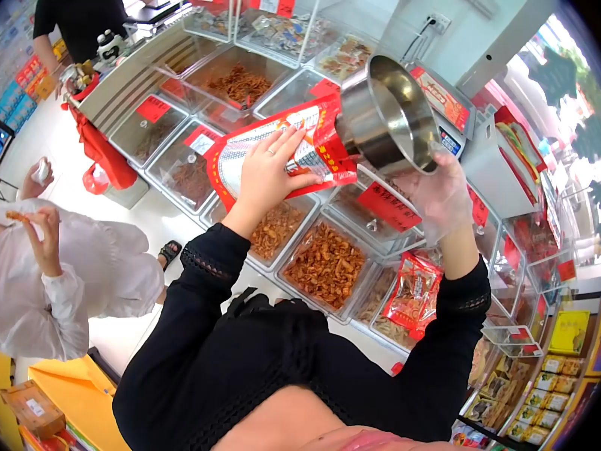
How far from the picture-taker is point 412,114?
283mm

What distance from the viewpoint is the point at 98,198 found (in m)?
0.895

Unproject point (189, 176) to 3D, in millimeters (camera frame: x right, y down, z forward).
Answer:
(-458, -204, 868)

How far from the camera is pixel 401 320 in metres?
0.673

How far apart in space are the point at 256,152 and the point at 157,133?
2.994 feet

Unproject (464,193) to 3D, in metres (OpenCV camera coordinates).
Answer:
(0.207, -0.038, 0.237)

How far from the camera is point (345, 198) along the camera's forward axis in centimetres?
82.6

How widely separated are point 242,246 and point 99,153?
95.0cm

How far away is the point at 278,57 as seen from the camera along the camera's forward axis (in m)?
0.652

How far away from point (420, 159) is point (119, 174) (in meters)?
1.201

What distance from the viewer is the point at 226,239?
1.074 feet

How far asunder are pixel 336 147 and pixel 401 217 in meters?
0.357

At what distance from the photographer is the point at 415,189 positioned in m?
0.293

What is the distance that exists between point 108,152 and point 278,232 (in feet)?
2.768

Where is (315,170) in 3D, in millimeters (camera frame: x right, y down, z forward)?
(23, -79, 331)

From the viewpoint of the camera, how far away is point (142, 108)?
722mm

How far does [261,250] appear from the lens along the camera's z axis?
2.761 ft

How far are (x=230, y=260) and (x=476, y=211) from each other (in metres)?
0.797
